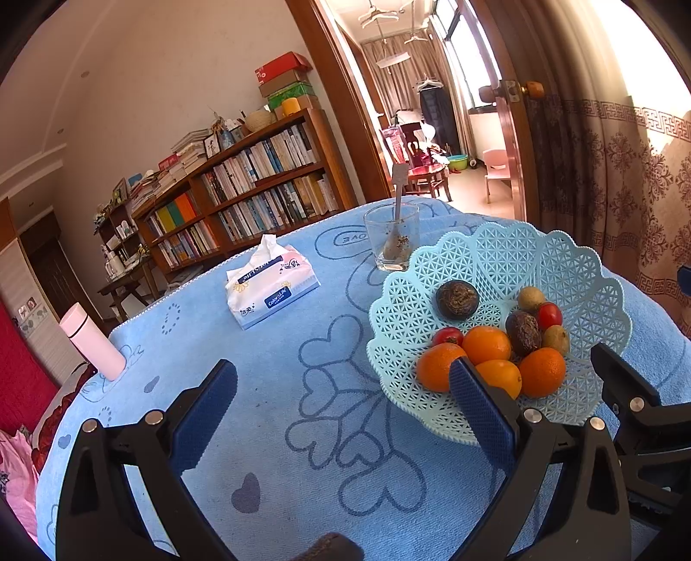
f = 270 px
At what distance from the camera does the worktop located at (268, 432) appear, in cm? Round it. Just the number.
21
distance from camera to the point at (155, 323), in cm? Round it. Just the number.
44
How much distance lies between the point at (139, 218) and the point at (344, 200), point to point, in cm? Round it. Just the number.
163
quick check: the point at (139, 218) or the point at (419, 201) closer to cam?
point at (419, 201)
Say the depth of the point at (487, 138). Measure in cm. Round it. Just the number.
299
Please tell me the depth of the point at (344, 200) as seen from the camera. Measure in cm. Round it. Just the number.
119
